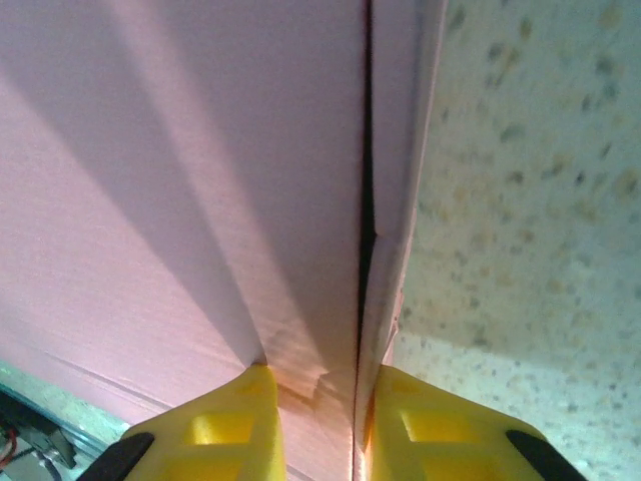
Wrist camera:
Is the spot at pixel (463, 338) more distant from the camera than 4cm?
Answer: yes
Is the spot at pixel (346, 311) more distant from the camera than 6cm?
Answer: yes
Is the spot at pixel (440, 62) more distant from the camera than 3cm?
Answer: yes
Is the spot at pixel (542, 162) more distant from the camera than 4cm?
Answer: yes
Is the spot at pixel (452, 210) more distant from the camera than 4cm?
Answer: yes
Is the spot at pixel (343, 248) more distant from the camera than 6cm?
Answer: yes
